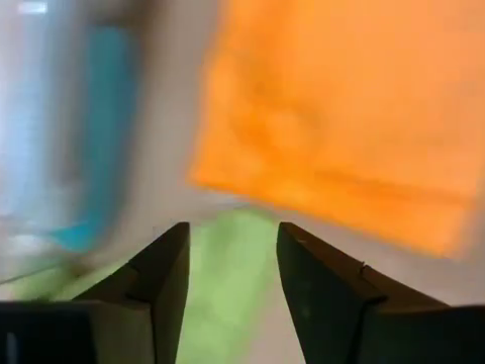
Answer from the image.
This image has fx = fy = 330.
Operator: How much should the claw move across and up or down to aim at the orange cloth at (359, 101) in inches? Answer in a sentence.
Robot: To line the gripper up with the orange cloth, it should move 2.8 inches to the right and 1.5 inches up.
Operator: After a 5 inches push forward along its pointing axis, is the end effector still shy of the orange cloth? Answer yes or no.
Robot: no
